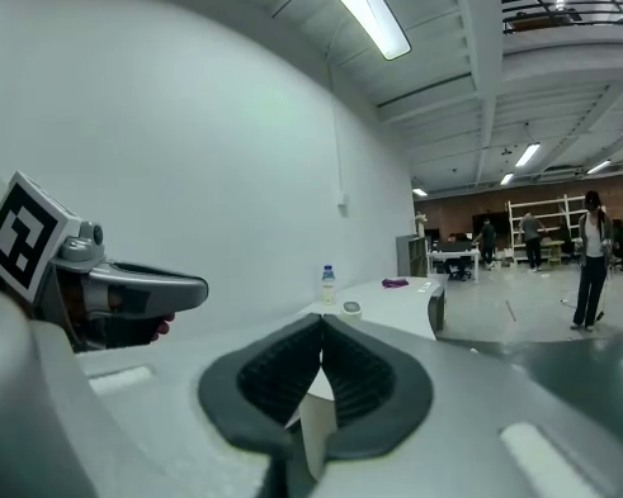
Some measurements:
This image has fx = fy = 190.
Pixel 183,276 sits 0.17 m from the camera.
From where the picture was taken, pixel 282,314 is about 0.89 m away.
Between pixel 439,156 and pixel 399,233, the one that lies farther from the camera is pixel 439,156.
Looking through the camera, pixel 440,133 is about 2.28 m away.
